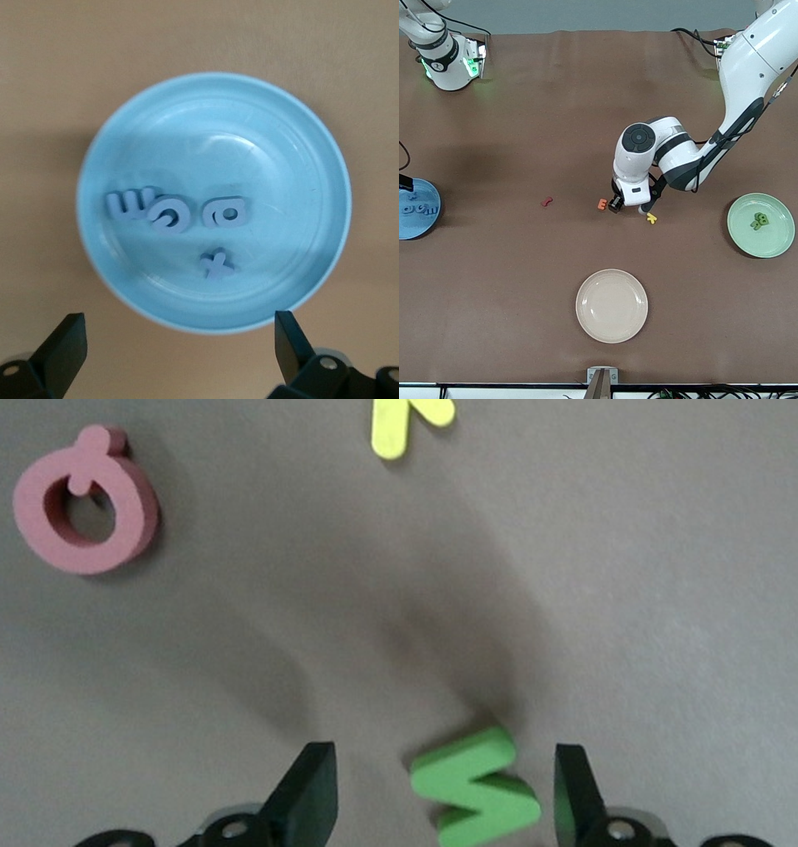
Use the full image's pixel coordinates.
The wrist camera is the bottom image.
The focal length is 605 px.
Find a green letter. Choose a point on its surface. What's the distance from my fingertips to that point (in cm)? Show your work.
Where the fingertips would meet: at (443, 797), depth ≈ 16.4 cm
Green letter: at (476, 790), depth ≈ 17.2 cm
Ahead = object depth - fingertip depth = 17.2 - 16.4 = 0.8 cm
Right of the fingertips ≈ 0.9 cm
Down from the fingertips ≈ 0.1 cm
Total distance = √(ahead² + right² + down²) = √(0.8² + 0.9² + 0.1²) = 1.2 cm
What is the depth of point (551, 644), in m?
0.174
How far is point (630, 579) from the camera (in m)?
0.172
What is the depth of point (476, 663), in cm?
17.4
